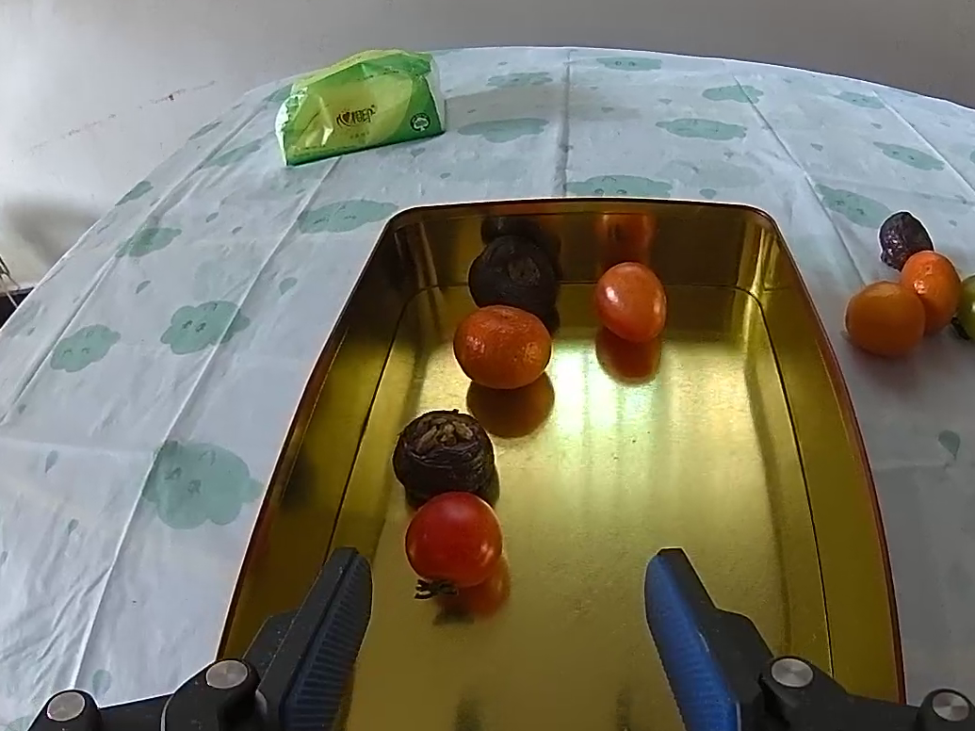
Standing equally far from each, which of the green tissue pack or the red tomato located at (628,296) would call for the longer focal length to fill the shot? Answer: the red tomato
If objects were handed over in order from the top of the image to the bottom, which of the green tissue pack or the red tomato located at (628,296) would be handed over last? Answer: the red tomato
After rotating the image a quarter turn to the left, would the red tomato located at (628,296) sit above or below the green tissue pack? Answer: above
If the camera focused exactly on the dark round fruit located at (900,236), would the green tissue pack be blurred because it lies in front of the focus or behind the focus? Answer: behind the focus
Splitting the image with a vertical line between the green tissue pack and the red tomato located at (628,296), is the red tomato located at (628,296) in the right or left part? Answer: right
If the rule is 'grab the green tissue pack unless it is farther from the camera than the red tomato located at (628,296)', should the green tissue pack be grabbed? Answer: no
